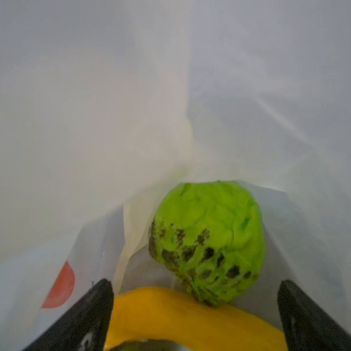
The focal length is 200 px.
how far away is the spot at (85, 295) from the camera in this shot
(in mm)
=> 83 mm.
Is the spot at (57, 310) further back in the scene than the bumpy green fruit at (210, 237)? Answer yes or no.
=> Yes.
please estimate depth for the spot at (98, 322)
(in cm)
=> 8.3 cm.
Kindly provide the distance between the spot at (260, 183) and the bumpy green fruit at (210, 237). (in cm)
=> 7.7 cm.
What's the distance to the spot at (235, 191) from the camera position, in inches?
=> 4.9 in.
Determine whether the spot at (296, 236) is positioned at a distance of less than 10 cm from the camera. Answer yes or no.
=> No.
